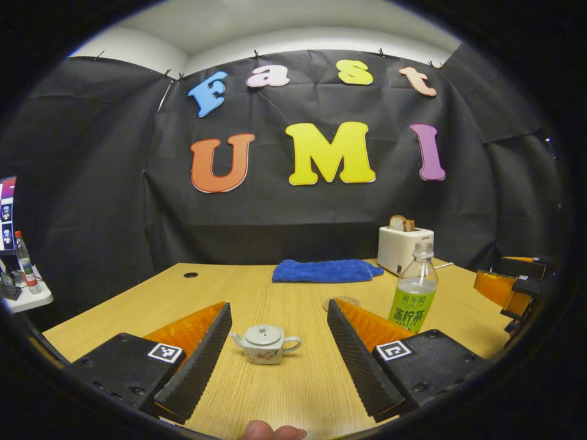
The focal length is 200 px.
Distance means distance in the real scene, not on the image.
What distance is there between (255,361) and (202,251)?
25.88 inches

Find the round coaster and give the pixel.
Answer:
(352, 300)

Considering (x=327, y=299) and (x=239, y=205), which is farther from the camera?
(x=239, y=205)

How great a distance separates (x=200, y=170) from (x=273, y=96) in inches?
21.16

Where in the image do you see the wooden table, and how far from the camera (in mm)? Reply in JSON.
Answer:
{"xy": [228, 286], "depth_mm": 518}

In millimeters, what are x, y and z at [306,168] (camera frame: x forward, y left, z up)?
(738, -51, 229)

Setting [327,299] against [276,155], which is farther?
[276,155]

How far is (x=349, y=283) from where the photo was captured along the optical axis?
519mm

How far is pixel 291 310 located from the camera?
387mm

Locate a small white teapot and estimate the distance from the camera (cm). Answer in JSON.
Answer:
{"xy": [265, 343], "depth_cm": 20.2}

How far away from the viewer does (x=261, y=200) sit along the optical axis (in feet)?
2.454

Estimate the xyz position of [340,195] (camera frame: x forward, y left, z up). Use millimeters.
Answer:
(722, -180, 104)

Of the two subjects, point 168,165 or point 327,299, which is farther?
point 168,165

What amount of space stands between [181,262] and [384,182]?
0.958 meters

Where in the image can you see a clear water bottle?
(414, 297)

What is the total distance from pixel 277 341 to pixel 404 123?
992 mm

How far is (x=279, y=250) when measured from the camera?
0.742 m

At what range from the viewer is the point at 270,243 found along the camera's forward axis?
2.432ft

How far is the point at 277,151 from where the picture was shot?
2.492ft

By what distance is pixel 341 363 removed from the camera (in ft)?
0.671

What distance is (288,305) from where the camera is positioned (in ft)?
1.360
